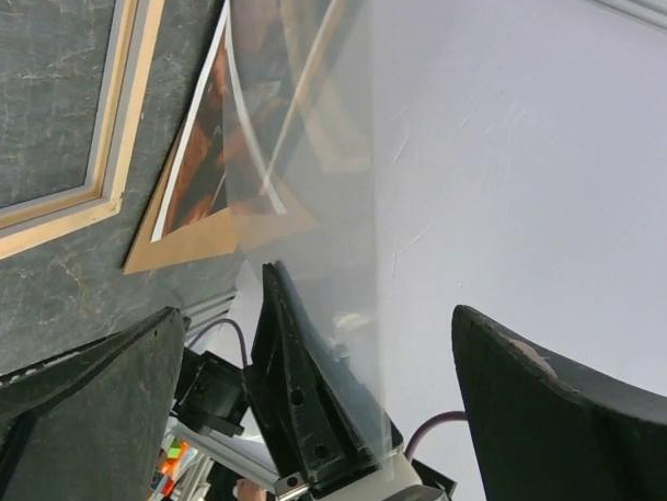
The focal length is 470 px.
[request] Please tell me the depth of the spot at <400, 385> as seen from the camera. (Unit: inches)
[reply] It's roughly 34.2 inches from the lens.
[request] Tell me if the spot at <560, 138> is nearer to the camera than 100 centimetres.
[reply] Yes
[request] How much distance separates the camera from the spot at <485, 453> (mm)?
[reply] Around 115 millimetres.
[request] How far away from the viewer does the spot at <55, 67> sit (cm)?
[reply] The spot at <55, 67> sits about 27.1 centimetres away.
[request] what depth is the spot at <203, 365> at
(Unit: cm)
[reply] Approximately 56.5 centimetres.
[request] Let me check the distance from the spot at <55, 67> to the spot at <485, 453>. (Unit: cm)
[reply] Around 29.8 centimetres.
